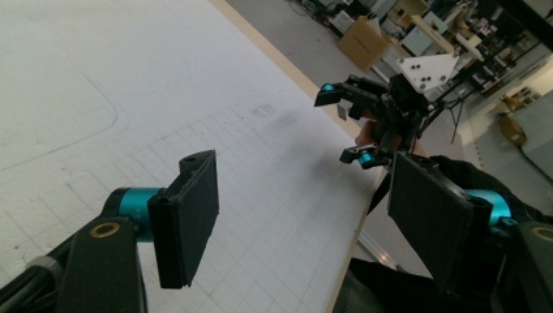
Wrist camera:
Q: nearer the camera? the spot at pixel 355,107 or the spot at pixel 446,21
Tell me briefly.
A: Looks like the spot at pixel 355,107.
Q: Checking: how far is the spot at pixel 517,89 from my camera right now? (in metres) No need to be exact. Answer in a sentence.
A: The spot at pixel 517,89 sits about 4.2 metres away.
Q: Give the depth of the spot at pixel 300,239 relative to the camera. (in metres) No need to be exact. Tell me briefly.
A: Roughly 0.3 metres from the viewpoint.
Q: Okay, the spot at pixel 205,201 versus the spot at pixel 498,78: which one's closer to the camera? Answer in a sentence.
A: The spot at pixel 205,201 is closer.
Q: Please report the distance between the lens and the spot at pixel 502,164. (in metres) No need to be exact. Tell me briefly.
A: Maybe 3.6 metres.
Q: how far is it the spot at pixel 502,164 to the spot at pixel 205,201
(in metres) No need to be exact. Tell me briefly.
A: About 4.6 metres apart.
